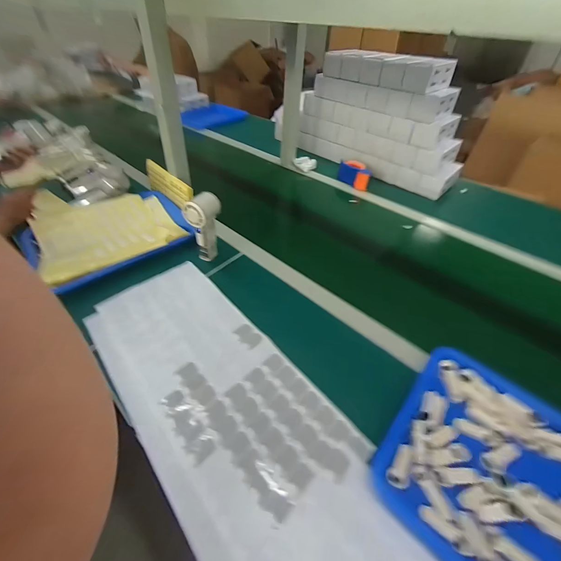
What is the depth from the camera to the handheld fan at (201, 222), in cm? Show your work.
Opposite edges: (206, 191), (200, 258)
Actual span across the line of sight ≈ 14.3 cm
Span in pixels = √((206 − 200)² + (258 − 191)²) = 67 px
Focal length ≈ 290 px
Depth = focal length × actual span / span in pixels = 290 × 14.3 / 67 = 61.9 cm
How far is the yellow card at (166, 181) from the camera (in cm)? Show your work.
Opposite edges: (145, 163), (193, 196)
Actual span across the line of sight ≈ 15.5 cm
Span in pixels = √((193 − 145)² + (196 − 163)²) = 58 px
Depth = focal length × actual span / span in pixels = 290 × 15.5 / 58 = 77.5 cm
